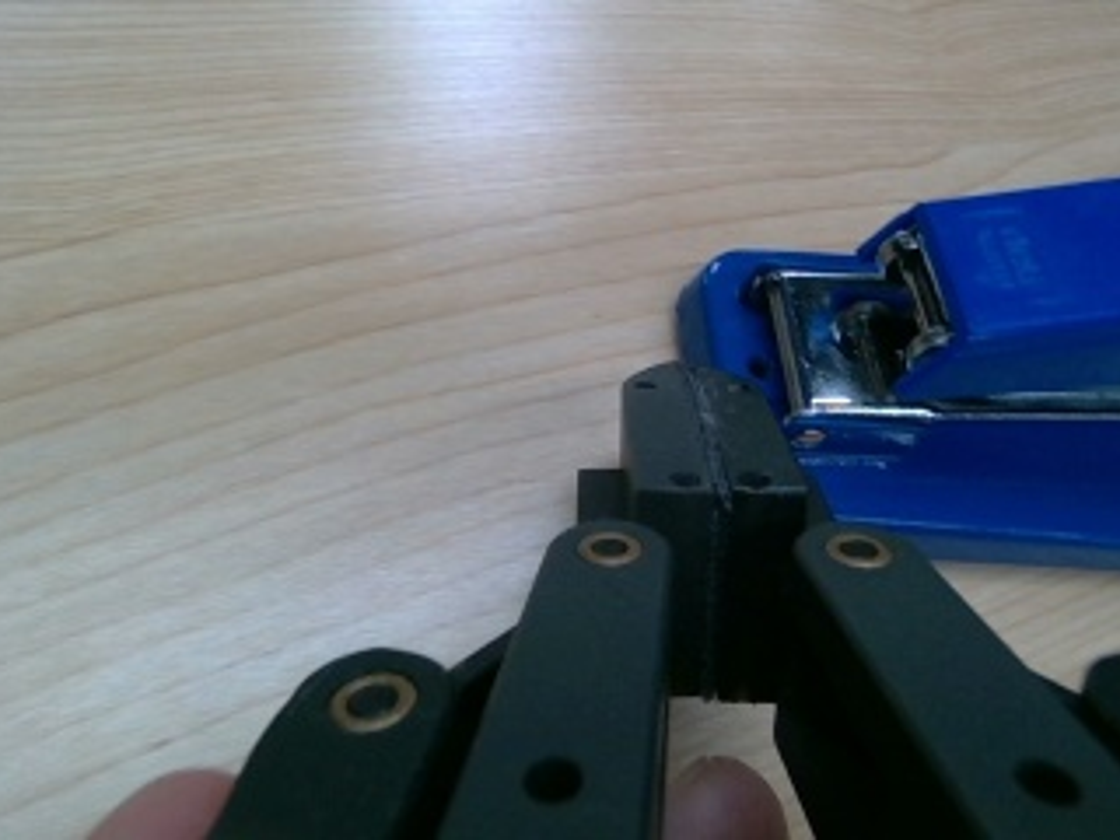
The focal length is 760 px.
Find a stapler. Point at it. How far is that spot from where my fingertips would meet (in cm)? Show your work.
Where the fingertips would meet: at (678, 463), depth ≈ 11.2 cm
Stapler: at (1048, 376), depth ≈ 10.4 cm
Forward = object depth − fingertip depth = 10.4 − 11.2 = -0.8 cm
Right of the fingertips ≈ 5.1 cm
Down from the fingertips ≈ -1.3 cm
Distance = √(forward² + right² + down²) = √((-0.8)² + 5.1² + (-1.3)²) = 5.3 cm
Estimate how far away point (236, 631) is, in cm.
9.1
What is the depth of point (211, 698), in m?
0.087
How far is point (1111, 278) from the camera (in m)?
0.094
